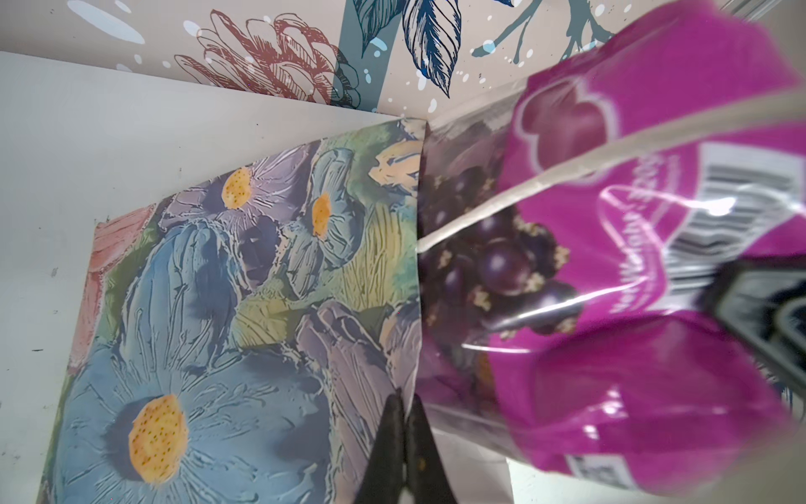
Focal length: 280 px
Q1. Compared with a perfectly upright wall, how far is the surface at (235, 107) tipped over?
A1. 90 degrees

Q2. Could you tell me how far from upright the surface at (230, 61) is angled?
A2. 7 degrees

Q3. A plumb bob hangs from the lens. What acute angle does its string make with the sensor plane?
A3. 57 degrees

